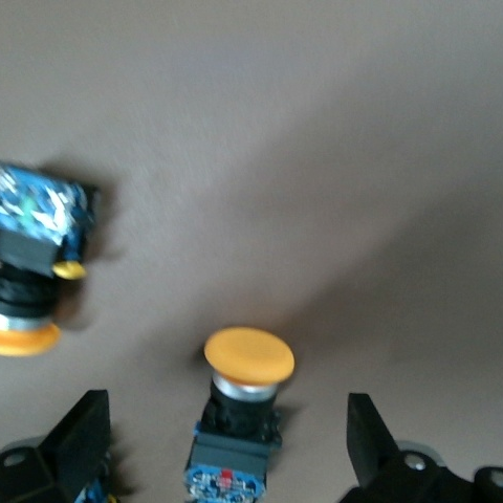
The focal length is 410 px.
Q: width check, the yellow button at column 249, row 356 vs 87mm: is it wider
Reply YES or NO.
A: NO.
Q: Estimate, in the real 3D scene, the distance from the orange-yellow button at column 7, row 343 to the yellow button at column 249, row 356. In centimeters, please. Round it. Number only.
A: 10
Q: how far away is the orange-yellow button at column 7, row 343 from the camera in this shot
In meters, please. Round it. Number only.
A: 0.16
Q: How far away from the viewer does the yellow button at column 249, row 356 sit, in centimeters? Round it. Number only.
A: 17
